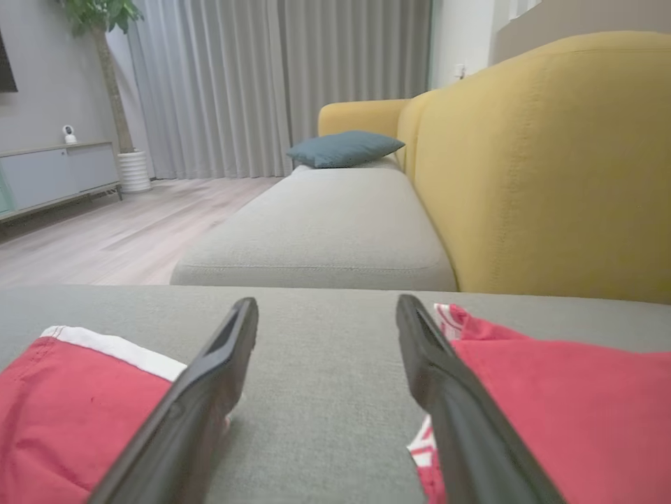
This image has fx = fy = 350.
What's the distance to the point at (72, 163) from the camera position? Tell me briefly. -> 247 centimeters.
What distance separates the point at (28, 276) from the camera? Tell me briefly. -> Looks like 148 centimeters.
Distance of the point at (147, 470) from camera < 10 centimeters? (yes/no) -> yes
